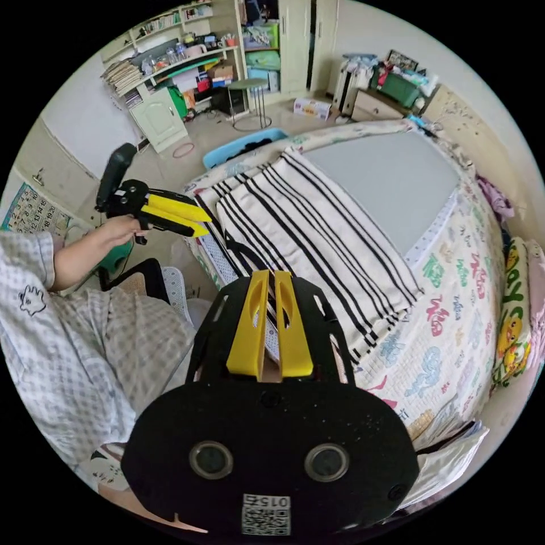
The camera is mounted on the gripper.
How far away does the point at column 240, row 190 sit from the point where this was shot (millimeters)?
447
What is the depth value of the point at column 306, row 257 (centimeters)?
41.3
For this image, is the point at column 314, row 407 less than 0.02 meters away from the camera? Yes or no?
No
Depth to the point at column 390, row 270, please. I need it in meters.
0.405
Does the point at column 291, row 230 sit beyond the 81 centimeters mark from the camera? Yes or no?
No
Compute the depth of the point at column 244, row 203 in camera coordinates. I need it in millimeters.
439
